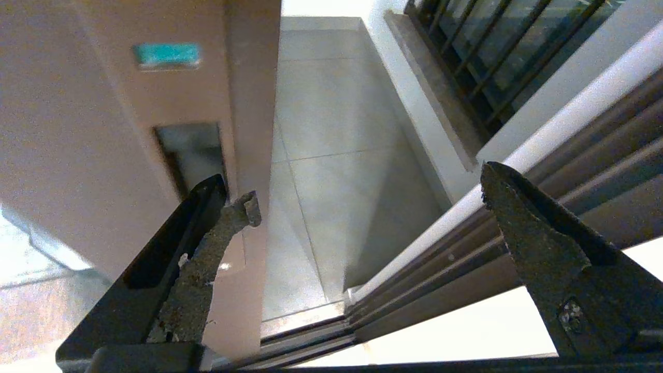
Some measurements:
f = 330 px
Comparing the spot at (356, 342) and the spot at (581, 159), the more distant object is the spot at (356, 342).
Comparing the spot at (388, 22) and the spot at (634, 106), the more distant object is the spot at (388, 22).
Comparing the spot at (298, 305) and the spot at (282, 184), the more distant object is the spot at (282, 184).
